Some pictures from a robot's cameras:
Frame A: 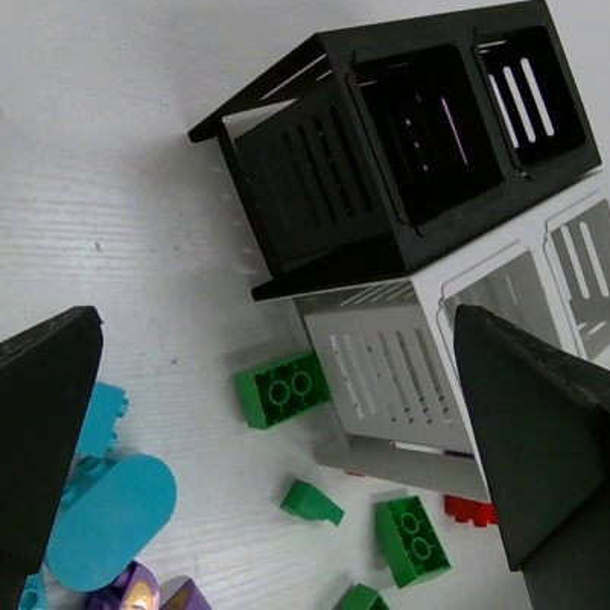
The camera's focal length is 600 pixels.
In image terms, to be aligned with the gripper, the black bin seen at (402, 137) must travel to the left.
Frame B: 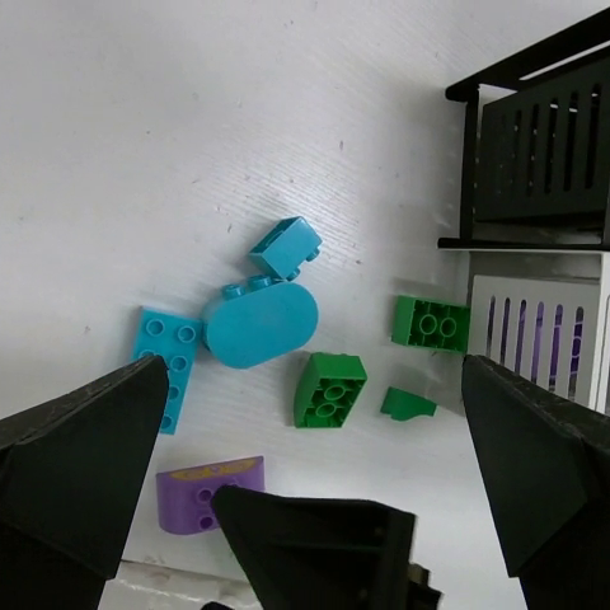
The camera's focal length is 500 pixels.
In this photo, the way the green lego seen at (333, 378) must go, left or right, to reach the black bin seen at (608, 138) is right.
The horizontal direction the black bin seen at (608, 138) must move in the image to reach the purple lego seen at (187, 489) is left.
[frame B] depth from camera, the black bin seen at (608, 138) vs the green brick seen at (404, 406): closer
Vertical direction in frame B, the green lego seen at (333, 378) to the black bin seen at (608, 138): up.
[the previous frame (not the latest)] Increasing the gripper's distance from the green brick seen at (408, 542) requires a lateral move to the left.
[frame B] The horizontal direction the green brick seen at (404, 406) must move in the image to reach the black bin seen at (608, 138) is right.
